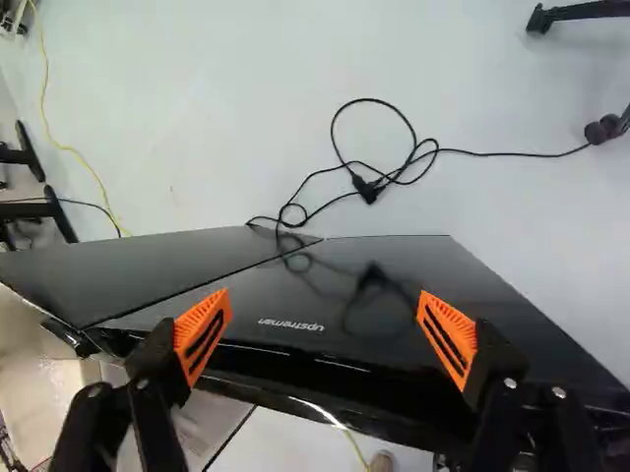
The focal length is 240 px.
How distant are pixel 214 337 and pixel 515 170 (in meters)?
0.962

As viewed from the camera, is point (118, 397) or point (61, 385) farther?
point (61, 385)

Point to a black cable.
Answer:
(472, 154)

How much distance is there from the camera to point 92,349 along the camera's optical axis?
250 millimetres

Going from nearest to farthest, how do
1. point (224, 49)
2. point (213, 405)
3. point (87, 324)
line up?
point (87, 324)
point (213, 405)
point (224, 49)

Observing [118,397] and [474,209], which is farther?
[474,209]

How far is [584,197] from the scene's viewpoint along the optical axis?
0.701 metres

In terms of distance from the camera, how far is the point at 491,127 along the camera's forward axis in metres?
0.756

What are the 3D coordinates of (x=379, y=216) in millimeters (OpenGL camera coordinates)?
(213, 111, -918)

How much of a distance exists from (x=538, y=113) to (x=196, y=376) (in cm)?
104.8

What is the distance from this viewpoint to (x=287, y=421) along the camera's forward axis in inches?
47.41

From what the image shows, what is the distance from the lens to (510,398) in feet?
0.319

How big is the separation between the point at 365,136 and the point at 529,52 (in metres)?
0.536

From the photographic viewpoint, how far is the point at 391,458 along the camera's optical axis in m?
1.032

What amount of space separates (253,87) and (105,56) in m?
1.105

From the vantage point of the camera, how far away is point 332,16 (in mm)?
862

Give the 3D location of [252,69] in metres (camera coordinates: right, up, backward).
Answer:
(-0.309, 0.755, -1.002)

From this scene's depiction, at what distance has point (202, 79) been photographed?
1.100 metres
